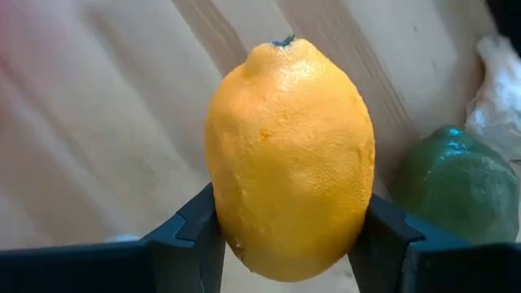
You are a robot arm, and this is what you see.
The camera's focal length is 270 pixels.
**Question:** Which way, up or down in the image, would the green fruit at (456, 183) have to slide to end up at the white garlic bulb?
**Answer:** Up.

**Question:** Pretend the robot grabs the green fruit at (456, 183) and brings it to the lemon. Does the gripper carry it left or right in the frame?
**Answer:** Left.

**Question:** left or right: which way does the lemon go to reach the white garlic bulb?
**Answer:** Right.

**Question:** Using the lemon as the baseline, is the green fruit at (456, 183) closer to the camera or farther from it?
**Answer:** Farther.

